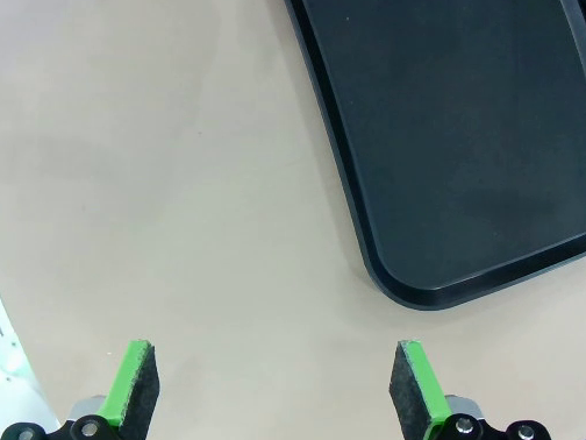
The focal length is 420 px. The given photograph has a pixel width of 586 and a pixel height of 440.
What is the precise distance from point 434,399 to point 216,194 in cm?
24.9

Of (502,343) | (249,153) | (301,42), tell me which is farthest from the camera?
(502,343)

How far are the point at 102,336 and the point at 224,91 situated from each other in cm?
23.2

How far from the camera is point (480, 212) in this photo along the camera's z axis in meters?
0.321

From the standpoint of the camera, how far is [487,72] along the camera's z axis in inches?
12.07

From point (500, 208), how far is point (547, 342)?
0.478 feet

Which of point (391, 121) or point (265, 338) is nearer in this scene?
point (391, 121)

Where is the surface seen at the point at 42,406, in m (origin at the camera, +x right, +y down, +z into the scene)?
(-0.328, 0.240, 0.445)

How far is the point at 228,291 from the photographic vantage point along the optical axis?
330 mm

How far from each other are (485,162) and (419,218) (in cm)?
7.3

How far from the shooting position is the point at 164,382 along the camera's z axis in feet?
1.115

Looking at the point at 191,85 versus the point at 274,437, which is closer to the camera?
the point at 191,85

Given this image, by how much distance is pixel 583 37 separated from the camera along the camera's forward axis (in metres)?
0.297

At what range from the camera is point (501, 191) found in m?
0.319

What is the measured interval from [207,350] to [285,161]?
0.168 metres

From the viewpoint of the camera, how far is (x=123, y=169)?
0.316 m

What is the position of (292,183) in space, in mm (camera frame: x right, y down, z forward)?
(0, -28, 320)

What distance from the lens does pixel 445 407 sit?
0.096 m

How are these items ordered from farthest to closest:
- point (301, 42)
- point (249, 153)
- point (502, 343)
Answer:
point (502, 343) → point (249, 153) → point (301, 42)

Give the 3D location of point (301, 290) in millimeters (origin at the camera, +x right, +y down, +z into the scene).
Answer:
(7, 56, 331)

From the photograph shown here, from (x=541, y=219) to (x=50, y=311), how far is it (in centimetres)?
44.2

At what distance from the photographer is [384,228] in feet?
1.055
